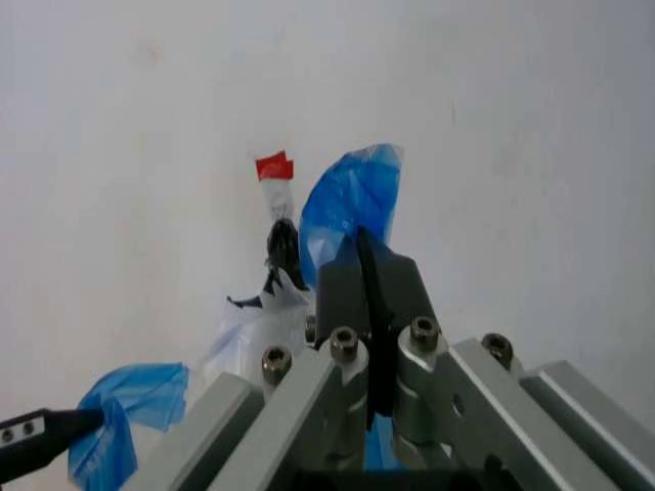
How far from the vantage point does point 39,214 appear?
0.63 metres

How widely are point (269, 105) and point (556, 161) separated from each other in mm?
396

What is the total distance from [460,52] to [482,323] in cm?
27.8

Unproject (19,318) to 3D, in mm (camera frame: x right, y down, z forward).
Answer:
(-620, 106, 677)

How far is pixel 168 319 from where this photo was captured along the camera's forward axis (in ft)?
1.94

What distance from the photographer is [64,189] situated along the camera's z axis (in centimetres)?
60.8

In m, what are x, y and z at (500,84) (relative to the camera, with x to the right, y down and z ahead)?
(0.232, -0.160, 0.425)

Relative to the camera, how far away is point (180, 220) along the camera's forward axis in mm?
559

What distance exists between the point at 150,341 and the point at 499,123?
62.7 cm

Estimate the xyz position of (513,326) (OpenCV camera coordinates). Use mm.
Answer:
(265, 80, 457)

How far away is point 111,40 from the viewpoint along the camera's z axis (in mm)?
551

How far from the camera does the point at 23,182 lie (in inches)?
24.72

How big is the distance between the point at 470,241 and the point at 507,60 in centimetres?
18.0

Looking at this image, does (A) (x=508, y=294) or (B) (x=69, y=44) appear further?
(B) (x=69, y=44)

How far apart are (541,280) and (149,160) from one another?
61.5 centimetres

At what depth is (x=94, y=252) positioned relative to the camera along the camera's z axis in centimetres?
61.1

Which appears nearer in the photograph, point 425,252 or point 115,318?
point 425,252

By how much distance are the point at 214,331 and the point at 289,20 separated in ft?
1.28

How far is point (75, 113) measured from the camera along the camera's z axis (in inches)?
22.92

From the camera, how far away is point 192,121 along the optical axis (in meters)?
0.53
